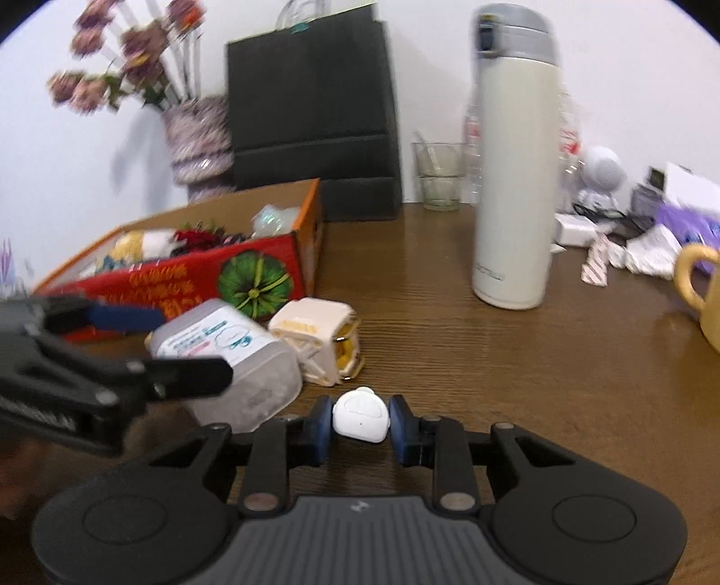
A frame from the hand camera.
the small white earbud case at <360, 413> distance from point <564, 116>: 544 millimetres
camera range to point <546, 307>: 247 millimetres
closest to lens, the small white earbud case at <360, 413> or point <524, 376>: The small white earbud case at <360, 413>
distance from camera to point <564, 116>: 376 millimetres
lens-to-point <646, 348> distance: 188 millimetres
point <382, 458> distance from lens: 154 millimetres
